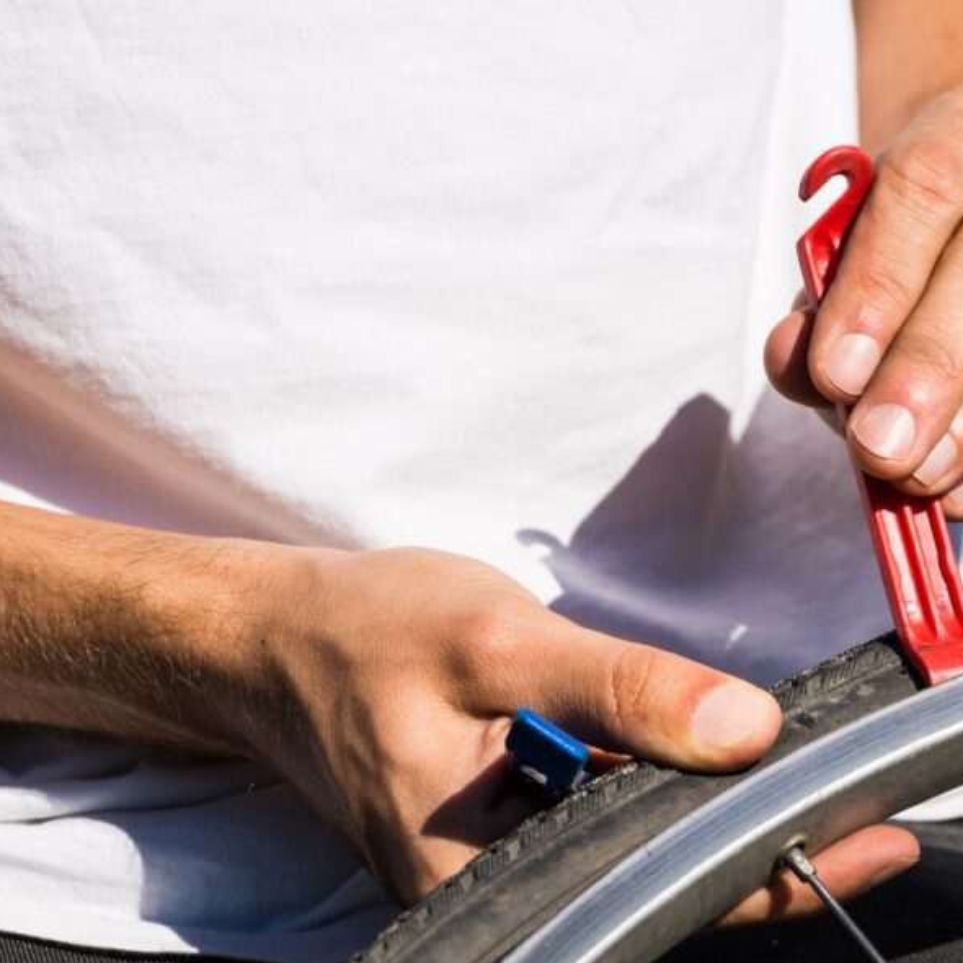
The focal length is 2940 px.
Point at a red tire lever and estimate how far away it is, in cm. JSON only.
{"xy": [887, 506], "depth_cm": 64.2}
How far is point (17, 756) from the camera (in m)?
0.705
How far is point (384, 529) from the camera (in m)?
0.712
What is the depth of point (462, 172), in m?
0.711
